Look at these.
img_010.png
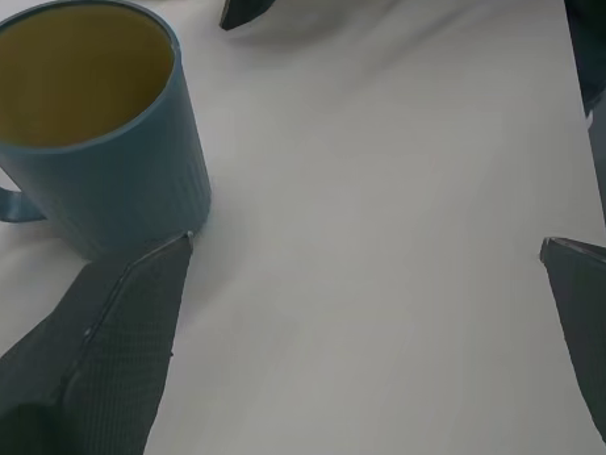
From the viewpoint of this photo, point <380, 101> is 12 in away.
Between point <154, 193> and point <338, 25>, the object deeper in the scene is point <338, 25>.
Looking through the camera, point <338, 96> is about 12 in away.
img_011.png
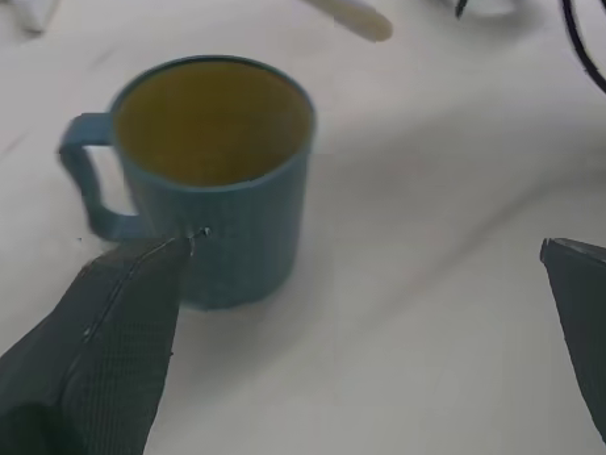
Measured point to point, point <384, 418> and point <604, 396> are 6 in apart.
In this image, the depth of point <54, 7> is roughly 16 in.
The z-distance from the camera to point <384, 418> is 9 in.
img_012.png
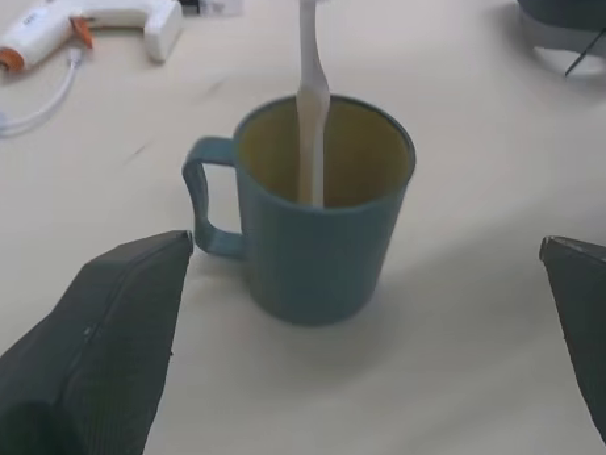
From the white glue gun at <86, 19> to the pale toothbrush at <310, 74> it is 11 in.
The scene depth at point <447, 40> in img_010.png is 13 in.
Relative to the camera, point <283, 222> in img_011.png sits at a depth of 8 in.
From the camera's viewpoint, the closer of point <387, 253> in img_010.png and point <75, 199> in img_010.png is point <75, 199> in img_010.png.
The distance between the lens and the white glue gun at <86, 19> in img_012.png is 17 in.
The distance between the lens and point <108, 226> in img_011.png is 10 in.
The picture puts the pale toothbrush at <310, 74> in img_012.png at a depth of 9 in.
